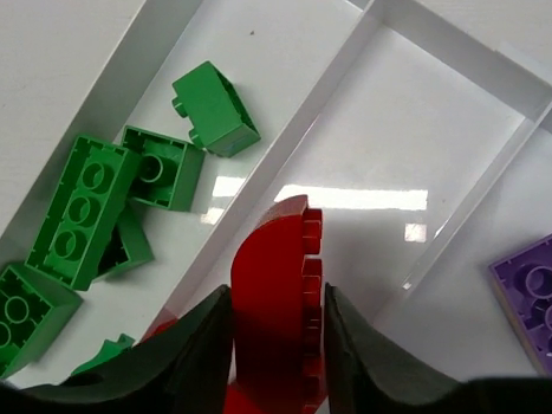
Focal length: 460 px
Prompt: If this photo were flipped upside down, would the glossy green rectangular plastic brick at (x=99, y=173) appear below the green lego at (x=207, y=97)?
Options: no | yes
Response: no

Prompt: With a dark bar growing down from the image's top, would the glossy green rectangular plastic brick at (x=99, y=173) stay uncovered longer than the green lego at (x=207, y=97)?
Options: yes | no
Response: yes

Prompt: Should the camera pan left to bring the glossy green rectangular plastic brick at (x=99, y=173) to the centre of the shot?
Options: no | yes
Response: yes

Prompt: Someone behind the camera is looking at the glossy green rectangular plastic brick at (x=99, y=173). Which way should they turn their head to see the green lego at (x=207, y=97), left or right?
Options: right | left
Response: right

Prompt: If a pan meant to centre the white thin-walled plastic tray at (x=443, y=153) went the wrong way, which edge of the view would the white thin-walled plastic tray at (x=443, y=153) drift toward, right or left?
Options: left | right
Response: right

